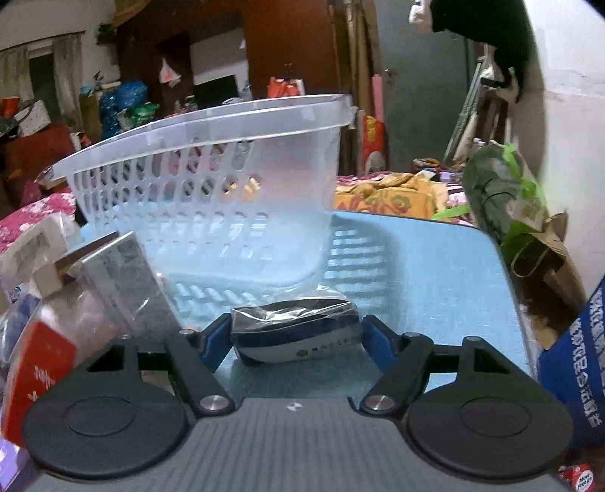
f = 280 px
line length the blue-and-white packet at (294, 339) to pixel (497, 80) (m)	1.2
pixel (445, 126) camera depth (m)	2.0
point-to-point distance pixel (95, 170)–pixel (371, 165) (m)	2.4
